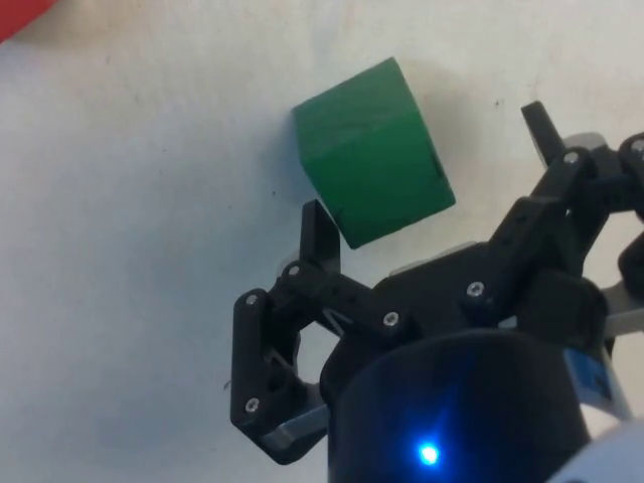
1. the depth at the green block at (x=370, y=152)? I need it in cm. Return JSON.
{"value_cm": 23.5}
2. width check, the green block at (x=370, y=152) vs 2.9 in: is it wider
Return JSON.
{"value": false}
